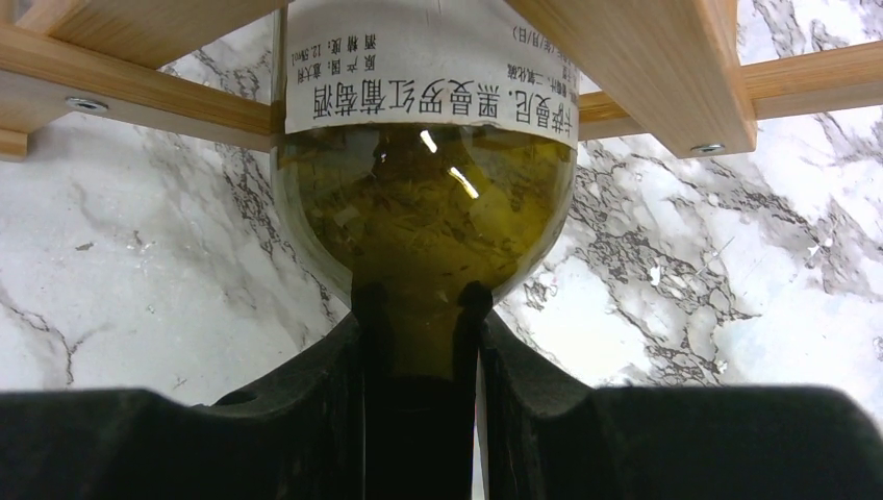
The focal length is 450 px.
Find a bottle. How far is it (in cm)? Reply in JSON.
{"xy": [424, 153], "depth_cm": 8.2}
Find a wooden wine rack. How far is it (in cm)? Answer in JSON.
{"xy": [83, 47], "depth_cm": 8.6}
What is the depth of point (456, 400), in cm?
10.7
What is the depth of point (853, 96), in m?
0.103
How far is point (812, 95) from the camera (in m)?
0.103
